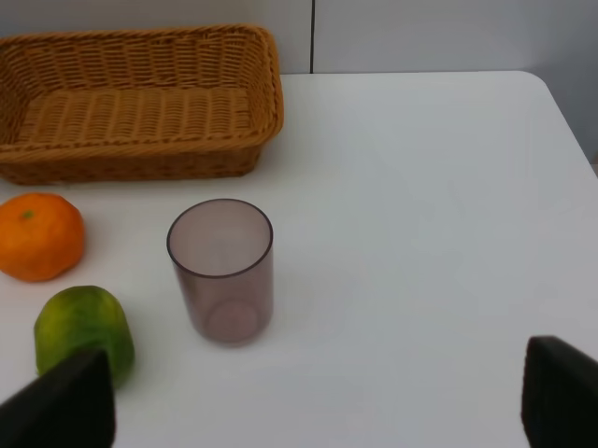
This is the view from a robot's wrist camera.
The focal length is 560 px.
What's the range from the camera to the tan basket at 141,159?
50.8 cm.

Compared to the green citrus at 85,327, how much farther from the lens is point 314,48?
30.2 cm.

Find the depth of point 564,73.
70.7 cm.

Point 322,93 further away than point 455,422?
Yes.

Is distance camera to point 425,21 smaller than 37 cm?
No.

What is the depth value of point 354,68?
69.3 cm.

